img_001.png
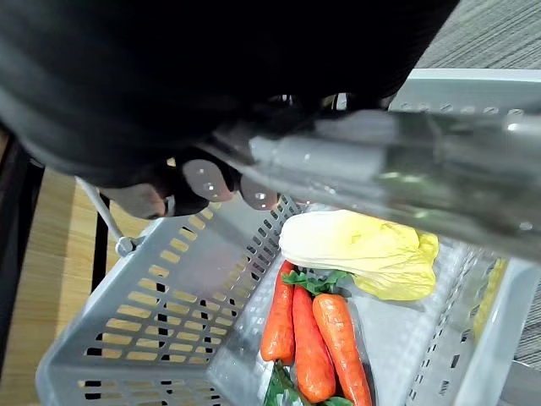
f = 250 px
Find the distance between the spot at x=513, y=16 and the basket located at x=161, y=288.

105.4 centimetres

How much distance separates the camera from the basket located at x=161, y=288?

25.3 centimetres

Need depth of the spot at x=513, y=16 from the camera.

65.4 centimetres

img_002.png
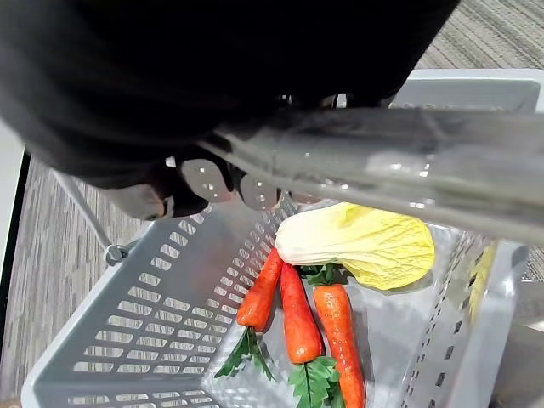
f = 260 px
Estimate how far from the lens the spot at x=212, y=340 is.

32.4 centimetres

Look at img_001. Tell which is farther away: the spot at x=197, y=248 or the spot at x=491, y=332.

The spot at x=197, y=248

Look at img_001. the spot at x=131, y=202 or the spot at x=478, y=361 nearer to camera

The spot at x=131, y=202

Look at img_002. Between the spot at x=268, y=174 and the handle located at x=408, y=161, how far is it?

3.1 centimetres

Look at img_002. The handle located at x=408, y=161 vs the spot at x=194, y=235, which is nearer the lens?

The handle located at x=408, y=161

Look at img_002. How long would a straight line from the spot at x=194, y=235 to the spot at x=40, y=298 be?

127.8 centimetres

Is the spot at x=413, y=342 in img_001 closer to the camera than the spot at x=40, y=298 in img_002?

Yes

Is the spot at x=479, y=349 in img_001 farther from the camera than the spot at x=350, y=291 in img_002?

No

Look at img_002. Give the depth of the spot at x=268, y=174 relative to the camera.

6.6 centimetres

